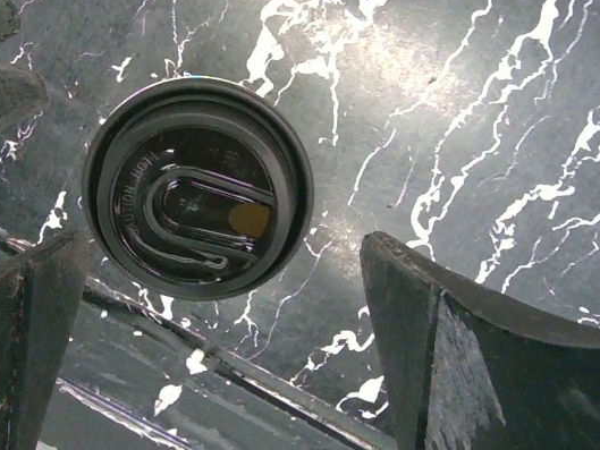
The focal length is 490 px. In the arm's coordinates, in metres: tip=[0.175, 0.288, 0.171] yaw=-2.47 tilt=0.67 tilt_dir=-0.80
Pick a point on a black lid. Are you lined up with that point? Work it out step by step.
Black lid: pixel (197, 177)
Going straight down, the gripper lands at: (229, 215)
Gap right in the picture ≈ -0.011 m
Gap up in the picture ≈ 0.015 m
Picture right, in the arm's axes = (cos(yaw), sin(yaw)) = (cos(-2.47), sin(-2.47)) = (-0.783, -0.622)
Picture up, in the arm's axes = (-sin(yaw), cos(yaw)) = (0.622, -0.783)
Move = gap right × picture right + gap up × picture up = -0.011 × (-0.783, -0.622) + 0.015 × (0.622, -0.783) = (0.018, -0.005) m
Goal = tip + move = (0.175, 0.288) + (0.018, -0.005) = (0.193, 0.283) m
Distance to move = √(0.018² + (-0.005)²) = 0.019 m
Lined up (within 0.02 m)? 0.019 < 0.02, so yes
